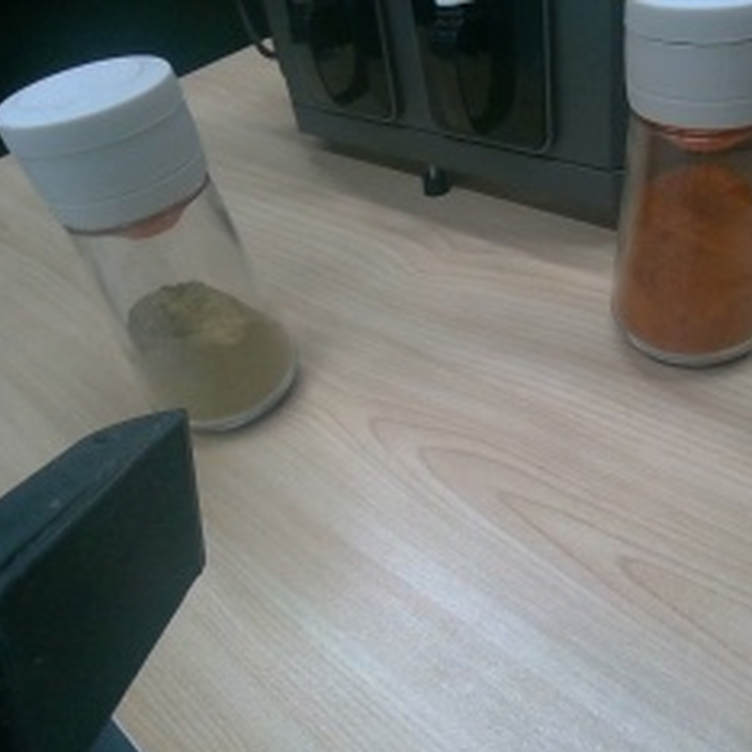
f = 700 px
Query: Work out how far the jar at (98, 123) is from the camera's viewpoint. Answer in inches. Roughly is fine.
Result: 8 inches
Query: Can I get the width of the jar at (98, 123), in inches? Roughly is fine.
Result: 2 inches
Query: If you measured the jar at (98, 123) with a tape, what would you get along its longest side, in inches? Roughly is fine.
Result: 6 inches
